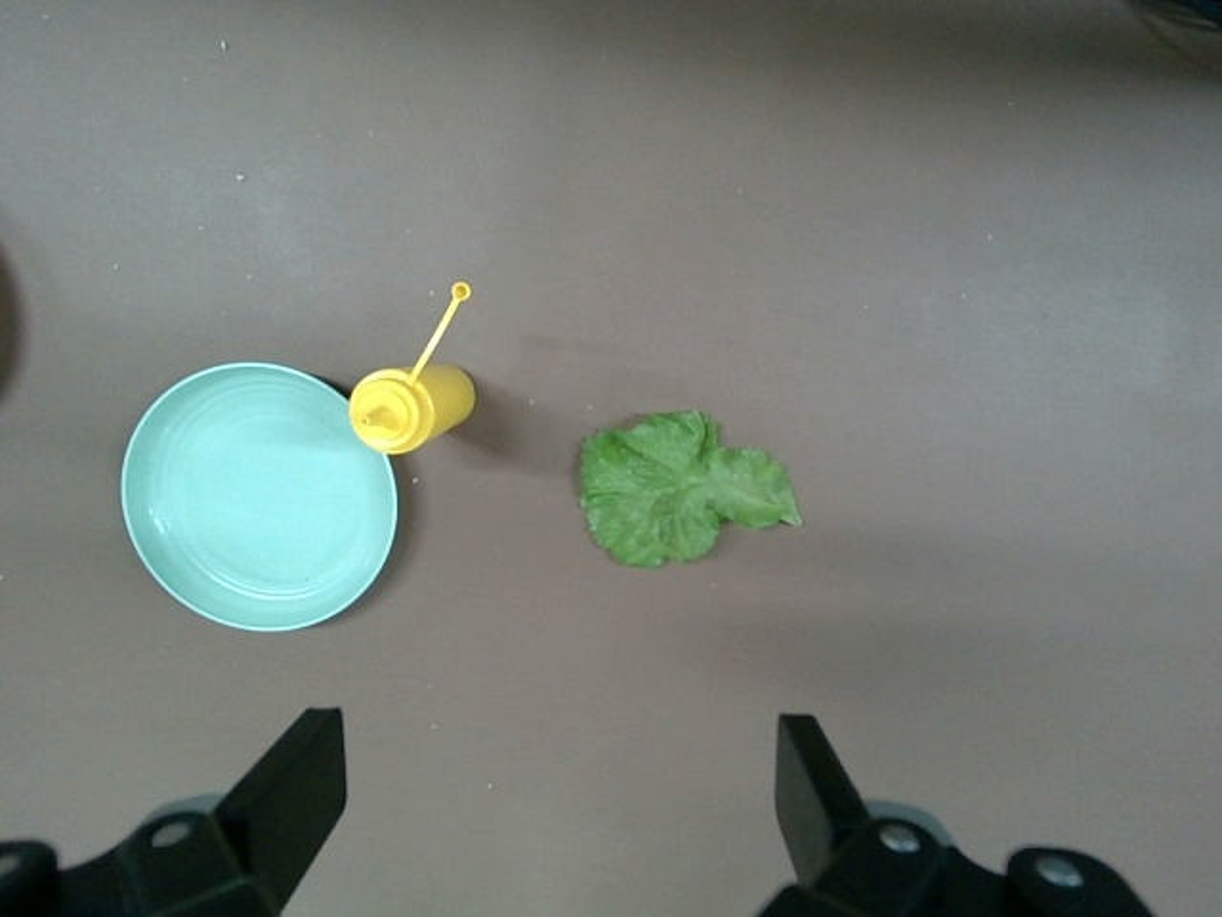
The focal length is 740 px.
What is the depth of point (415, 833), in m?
0.603
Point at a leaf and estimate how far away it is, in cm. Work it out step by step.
Location: (659, 482)
Opposite edges: (587, 514), (768, 456)
Size in the image = √((768 - 587)² + (514 - 456)²) = 190 px
Real size ≈ 14.3 cm
Depth = focal length × real size / size in the image = 740 × 14.3 / 190 = 55.7 cm
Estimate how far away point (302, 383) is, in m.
0.525
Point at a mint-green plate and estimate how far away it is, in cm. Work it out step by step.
Location: (260, 511)
Opposite edges: (175, 387), (338, 611)
Size in the image = √((338 - 175)² + (611 - 387)²) = 277 px
Real size ≈ 19.8 cm
Depth = focal length × real size / size in the image = 740 × 19.8 / 277 = 52.9 cm
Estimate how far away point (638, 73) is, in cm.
51.6
